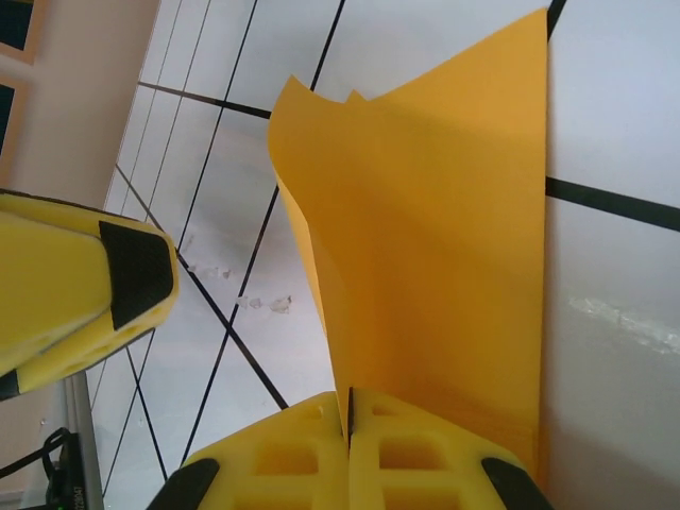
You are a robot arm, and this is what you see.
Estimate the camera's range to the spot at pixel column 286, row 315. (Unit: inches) 6.5 in
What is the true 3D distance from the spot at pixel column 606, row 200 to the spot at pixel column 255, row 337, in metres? 0.139 m
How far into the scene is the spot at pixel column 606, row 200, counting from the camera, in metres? 0.083 m
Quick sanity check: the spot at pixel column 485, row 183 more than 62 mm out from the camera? yes
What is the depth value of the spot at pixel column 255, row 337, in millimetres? 180 mm
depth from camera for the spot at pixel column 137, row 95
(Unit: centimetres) 48.2 cm
